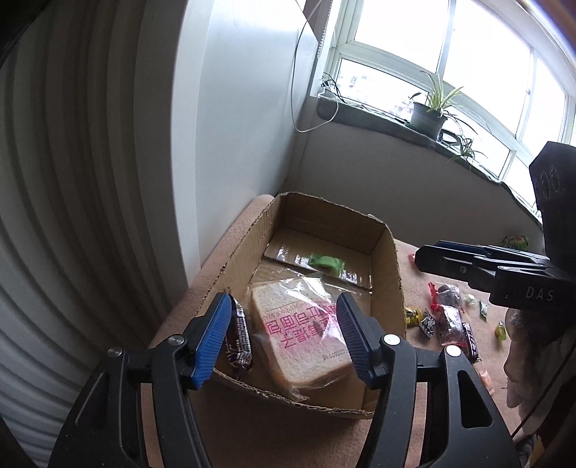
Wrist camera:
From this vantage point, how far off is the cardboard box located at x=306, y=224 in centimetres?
34.0 centimeters.

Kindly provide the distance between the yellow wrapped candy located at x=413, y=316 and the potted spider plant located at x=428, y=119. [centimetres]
73.3 centimeters.

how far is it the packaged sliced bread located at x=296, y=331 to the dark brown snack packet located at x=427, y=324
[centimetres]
19.7 centimeters.

